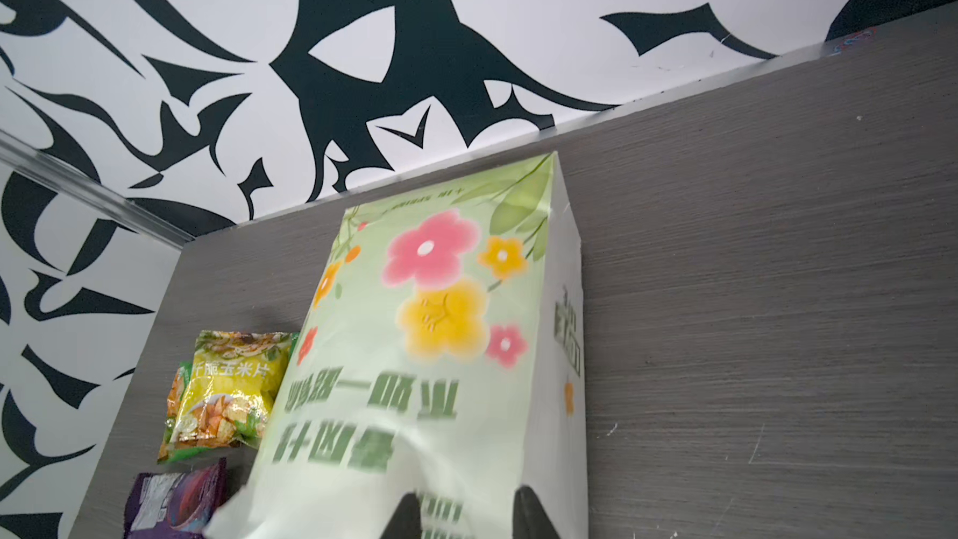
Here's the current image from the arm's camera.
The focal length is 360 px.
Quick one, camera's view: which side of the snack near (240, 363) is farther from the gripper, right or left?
left
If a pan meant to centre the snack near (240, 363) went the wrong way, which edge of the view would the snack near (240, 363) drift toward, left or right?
left
